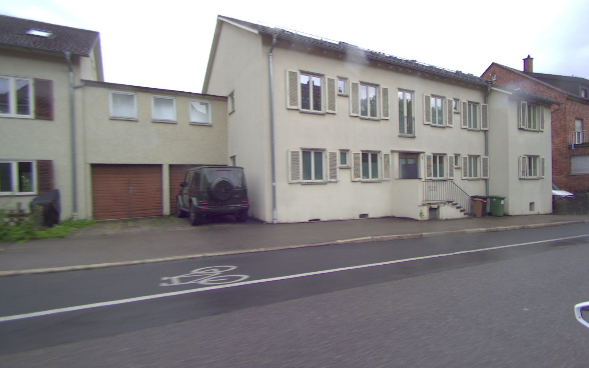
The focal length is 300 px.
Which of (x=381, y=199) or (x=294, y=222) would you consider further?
(x=381, y=199)

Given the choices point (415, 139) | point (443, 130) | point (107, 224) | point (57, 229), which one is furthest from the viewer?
point (443, 130)

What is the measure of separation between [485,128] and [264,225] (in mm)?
14250

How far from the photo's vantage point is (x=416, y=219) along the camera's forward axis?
1250cm

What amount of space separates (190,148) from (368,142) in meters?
8.04

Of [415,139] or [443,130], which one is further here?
[443,130]

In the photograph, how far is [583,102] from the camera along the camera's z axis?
79.9 ft

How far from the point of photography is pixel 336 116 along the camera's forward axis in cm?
1237

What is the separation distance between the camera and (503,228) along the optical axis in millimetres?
11146

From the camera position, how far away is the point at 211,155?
14344 mm

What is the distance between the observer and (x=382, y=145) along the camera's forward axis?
44.6 ft

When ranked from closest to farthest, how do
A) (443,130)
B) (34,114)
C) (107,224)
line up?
(107,224), (34,114), (443,130)

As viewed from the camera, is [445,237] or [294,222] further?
[294,222]

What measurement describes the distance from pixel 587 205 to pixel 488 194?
31.9 ft

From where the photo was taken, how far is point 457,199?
1629 cm

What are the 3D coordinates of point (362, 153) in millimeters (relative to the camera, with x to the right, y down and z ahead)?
(3288, -1585, 15017)

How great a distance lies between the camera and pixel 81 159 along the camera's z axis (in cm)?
1188

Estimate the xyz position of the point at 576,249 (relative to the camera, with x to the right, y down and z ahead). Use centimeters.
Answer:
(674, 148, 728)

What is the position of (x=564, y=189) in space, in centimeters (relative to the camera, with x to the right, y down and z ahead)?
(1742, 17, 1967)

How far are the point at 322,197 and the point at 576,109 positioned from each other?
81.7ft

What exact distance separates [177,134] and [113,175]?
10.1 feet

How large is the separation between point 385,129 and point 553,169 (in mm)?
18447

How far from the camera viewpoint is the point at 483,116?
17172 millimetres
